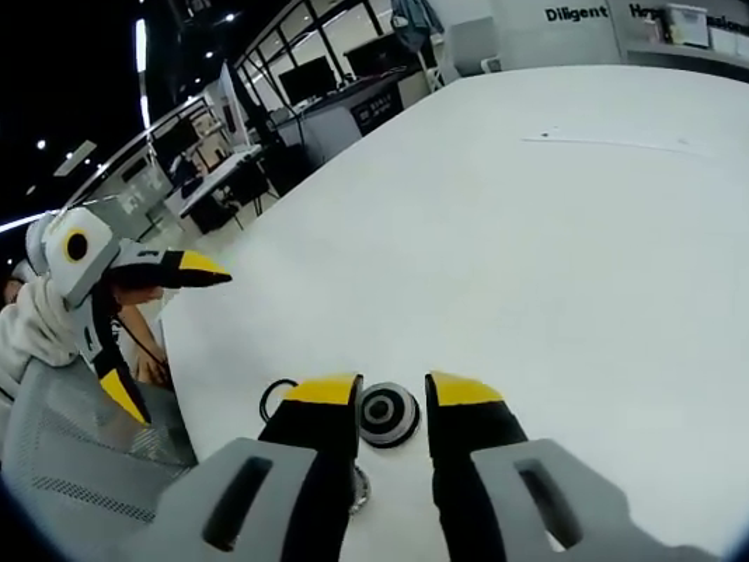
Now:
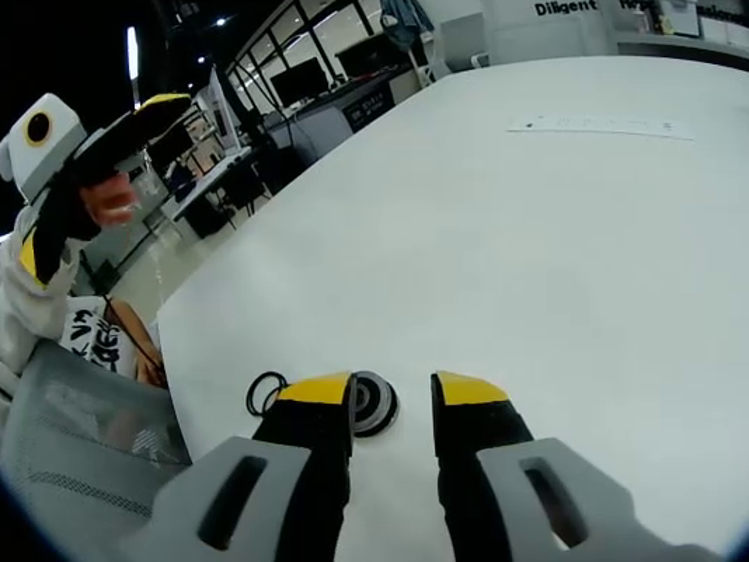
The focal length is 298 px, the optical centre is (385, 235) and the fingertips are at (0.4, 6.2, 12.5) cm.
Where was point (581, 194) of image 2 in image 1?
[594, 207]
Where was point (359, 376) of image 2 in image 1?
[380, 386]
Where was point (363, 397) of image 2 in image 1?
[387, 409]
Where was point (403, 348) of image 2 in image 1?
[406, 352]
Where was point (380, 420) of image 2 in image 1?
[403, 433]
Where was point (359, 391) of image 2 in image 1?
[381, 402]
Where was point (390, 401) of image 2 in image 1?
[414, 414]
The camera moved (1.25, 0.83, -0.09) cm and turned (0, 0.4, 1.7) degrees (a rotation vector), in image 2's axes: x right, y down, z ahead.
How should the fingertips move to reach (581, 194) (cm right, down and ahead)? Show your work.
Match in image 1: (594, 207)
Lens distortion: too large to triangulate
Depth by eye ≈ 24.0 cm
Right of the camera ≈ 18.9 cm
Down from the camera ≈ -4.0 cm
Offset = (right, down, depth) - fingertips = (18.9, -4.0, 24.0) - (0.4, 6.2, 12.5) = (18.5, -10.2, 11.5) cm
Would closing now pinch that exact spot? no
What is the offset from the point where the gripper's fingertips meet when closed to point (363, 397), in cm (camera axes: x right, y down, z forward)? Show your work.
Match in image 1: (387, 409)
Lens distortion: too large to triangulate
Depth by eye ≈ 15.8 cm
Right of the camera ≈ -1.3 cm
Down from the camera ≈ 9.6 cm
Offset = (right, down, depth) - fingertips = (-1.3, 9.6, 15.8) - (0.4, 6.2, 12.5) = (-1.7, 3.4, 3.3) cm
Would closing now pinch that exact spot? no
